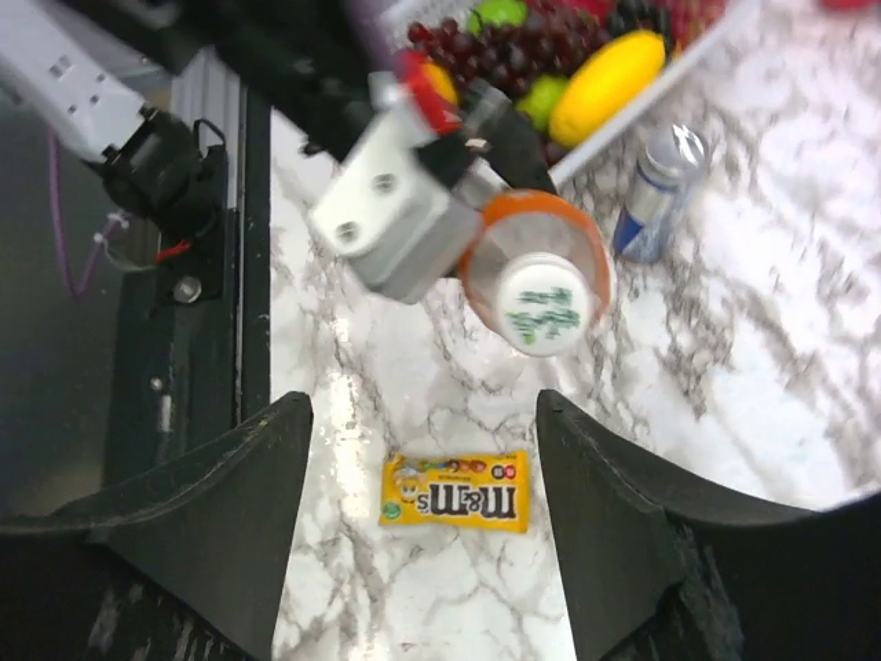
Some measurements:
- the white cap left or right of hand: Right.
